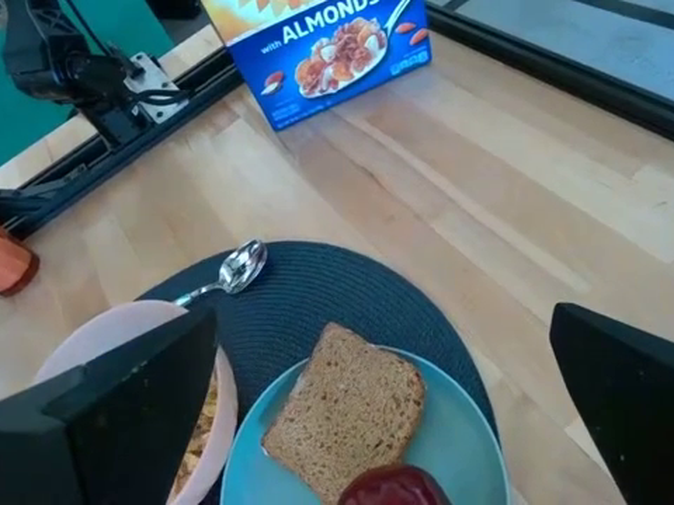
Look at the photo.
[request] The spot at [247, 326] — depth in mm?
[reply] 401 millimeters
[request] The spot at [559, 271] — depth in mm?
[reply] 345 millimeters
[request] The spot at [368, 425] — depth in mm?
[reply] 305 millimeters
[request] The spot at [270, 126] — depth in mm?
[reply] 543 millimeters
